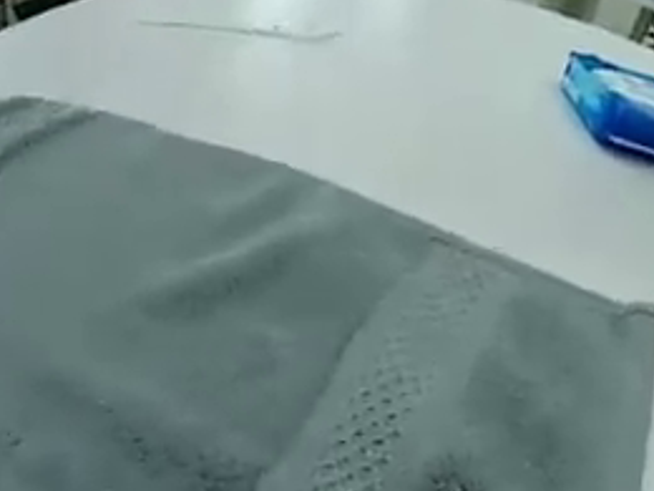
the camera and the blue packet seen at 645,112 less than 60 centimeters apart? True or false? True.
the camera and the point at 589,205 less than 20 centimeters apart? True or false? False.
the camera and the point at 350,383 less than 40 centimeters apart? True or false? True.
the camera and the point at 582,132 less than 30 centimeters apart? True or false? False.
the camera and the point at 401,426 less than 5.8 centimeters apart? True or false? False.
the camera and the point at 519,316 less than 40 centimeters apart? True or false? True.
